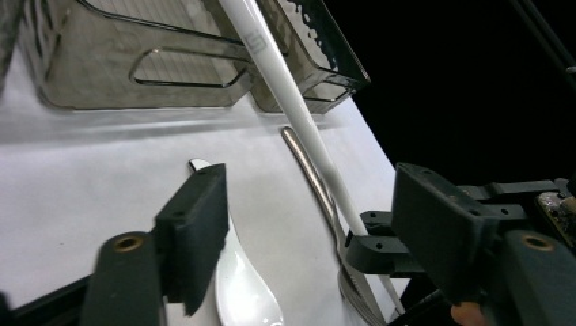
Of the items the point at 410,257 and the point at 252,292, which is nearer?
the point at 410,257

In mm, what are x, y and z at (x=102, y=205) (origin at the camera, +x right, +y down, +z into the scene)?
(-101, 23, 160)

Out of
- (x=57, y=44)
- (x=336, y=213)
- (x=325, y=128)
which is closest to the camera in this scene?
(x=57, y=44)

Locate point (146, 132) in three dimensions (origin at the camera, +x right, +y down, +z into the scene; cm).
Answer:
(-9.7, -2.1, 20.1)

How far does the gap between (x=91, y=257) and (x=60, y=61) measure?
0.317 feet

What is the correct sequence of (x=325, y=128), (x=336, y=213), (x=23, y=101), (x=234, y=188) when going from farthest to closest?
(x=325, y=128)
(x=336, y=213)
(x=234, y=188)
(x=23, y=101)

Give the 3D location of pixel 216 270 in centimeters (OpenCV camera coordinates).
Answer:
(-4.2, 6.4, 17.6)

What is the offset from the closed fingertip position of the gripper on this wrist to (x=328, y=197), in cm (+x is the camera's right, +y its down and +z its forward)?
(3.3, 2.9, 19.8)

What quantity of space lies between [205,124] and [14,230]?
0.141m

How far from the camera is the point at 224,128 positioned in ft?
0.852

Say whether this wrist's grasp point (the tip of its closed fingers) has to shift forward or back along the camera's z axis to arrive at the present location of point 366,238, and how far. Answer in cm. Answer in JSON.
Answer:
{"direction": "forward", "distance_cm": 2.6}

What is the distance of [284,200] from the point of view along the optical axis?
27.1cm

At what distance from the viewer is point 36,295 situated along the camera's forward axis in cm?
12.5

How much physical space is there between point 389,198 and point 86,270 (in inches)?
15.10

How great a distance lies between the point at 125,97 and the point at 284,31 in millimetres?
151

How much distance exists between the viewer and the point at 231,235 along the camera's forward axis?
0.642 feet

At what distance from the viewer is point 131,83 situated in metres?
0.174

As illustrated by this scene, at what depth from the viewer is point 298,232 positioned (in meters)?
0.262

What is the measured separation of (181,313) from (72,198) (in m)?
0.084

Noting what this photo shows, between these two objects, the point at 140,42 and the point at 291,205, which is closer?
the point at 140,42

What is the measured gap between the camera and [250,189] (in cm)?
24.6

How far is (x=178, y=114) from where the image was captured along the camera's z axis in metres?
0.229

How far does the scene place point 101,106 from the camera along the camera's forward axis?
0.181m

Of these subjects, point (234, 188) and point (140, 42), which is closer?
point (140, 42)

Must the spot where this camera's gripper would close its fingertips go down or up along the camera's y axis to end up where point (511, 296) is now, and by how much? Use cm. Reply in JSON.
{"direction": "down", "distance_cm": 1.9}

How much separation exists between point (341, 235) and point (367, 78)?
0.666ft

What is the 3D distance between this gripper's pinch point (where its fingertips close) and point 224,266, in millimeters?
100
